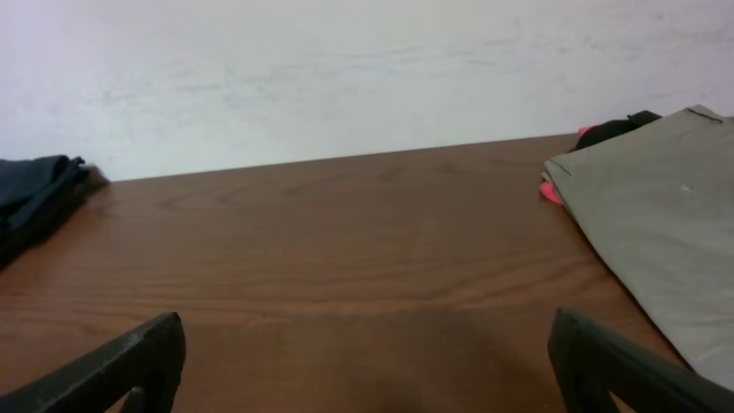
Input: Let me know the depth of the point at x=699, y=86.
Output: 55.1 centimeters
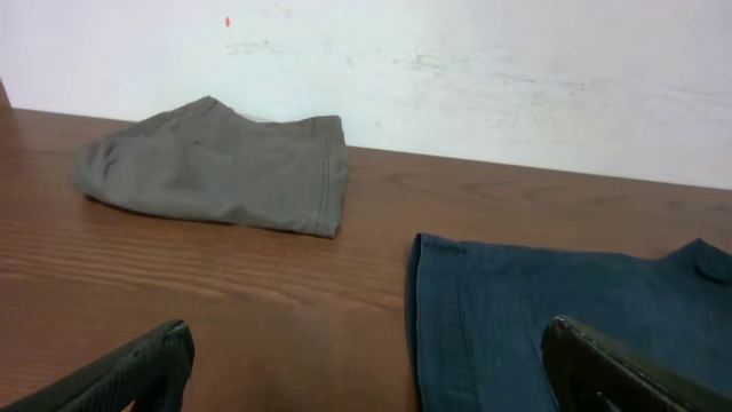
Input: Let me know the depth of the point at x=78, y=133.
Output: 53.0 centimeters
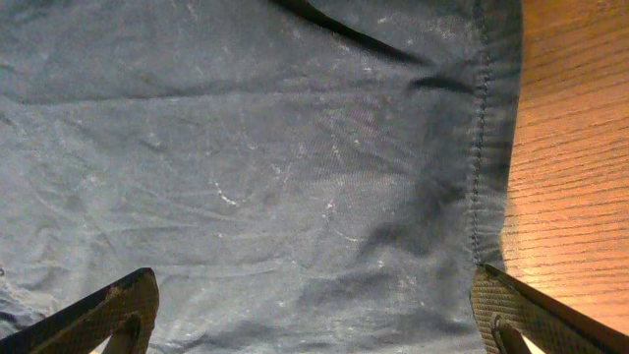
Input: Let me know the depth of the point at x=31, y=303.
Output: 32.6 centimeters
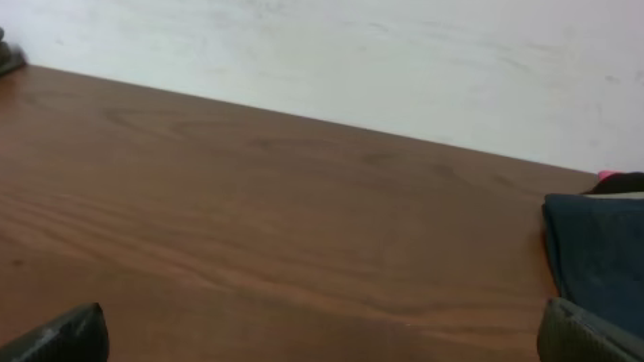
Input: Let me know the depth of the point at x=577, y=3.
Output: 49.2 centimeters
